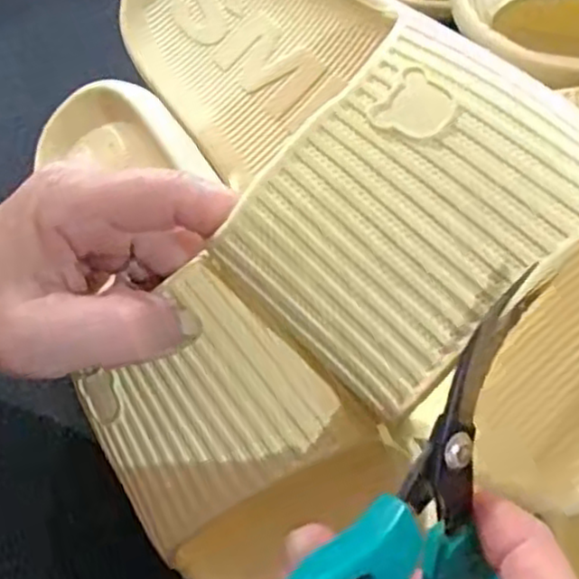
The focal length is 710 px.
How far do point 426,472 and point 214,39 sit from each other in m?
0.178

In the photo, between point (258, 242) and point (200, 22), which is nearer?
point (258, 242)

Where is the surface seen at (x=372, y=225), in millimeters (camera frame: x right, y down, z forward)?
(23, -19, 202)

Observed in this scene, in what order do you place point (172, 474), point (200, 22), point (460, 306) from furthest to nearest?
point (200, 22) → point (172, 474) → point (460, 306)

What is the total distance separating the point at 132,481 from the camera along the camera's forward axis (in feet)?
0.842

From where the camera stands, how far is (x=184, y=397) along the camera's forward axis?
9.28 inches

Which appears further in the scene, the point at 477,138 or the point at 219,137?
the point at 219,137

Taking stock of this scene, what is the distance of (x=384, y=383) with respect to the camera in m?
0.209

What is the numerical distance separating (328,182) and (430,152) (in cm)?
2.9

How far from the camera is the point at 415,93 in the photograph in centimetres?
20.4

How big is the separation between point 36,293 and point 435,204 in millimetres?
120

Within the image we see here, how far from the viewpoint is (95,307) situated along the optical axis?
208 mm

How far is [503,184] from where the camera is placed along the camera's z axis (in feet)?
0.656

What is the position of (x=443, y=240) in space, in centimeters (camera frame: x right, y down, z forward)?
(4.1, -1.4, 20.1)

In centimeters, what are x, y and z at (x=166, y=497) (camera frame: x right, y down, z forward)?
(-4.3, 6.9, 25.0)

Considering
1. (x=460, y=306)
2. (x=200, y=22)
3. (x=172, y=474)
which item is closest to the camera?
(x=460, y=306)

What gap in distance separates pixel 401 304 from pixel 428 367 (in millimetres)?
18

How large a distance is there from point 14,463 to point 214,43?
192mm

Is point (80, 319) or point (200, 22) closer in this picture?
point (80, 319)

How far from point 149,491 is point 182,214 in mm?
102

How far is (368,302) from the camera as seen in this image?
20.5 centimetres

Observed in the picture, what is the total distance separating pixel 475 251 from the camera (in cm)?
20.0

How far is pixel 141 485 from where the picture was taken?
25.4 centimetres
